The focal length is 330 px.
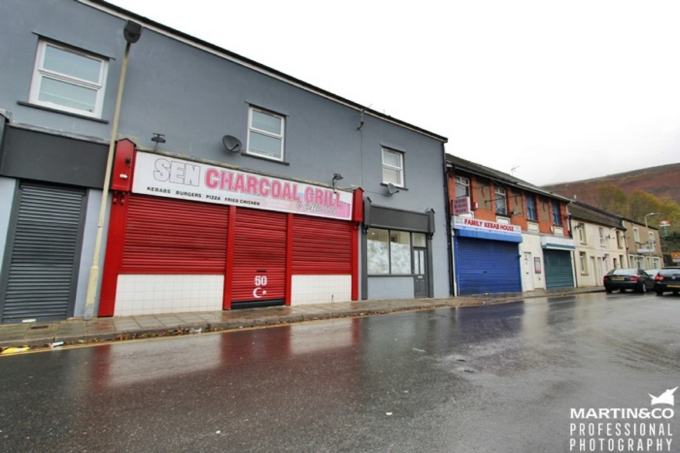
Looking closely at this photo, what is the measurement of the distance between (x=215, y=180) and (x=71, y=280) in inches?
174

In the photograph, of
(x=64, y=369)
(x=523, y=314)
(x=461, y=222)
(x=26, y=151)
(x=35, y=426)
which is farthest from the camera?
(x=461, y=222)

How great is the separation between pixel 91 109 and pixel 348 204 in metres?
8.56

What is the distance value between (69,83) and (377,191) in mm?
10722

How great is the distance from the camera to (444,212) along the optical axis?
1681 cm

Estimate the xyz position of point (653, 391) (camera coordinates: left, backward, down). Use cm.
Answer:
(-356, -369, 187)

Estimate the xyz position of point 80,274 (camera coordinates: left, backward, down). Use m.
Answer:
(6.39, -8.02, 1.19)

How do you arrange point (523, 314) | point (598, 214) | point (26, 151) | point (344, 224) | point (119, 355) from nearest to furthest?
point (119, 355) < point (26, 151) < point (523, 314) < point (344, 224) < point (598, 214)

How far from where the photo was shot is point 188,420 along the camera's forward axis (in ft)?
9.78

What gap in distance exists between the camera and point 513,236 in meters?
20.2

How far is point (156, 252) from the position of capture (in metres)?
9.02

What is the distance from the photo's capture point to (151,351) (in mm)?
5449

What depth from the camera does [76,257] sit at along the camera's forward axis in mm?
8031

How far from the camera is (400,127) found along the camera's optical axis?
15867 millimetres

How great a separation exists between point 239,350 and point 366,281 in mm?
8143

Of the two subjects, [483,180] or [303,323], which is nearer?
[303,323]

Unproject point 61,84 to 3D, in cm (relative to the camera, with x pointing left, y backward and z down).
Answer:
(718, -841, -368)

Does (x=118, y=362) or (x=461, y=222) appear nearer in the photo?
(x=118, y=362)

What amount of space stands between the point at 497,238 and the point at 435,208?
5231 millimetres

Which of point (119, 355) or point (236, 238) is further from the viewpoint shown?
point (236, 238)

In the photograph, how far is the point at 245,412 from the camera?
314 centimetres

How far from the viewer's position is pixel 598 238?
94.4ft

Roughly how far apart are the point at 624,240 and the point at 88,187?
4306 cm
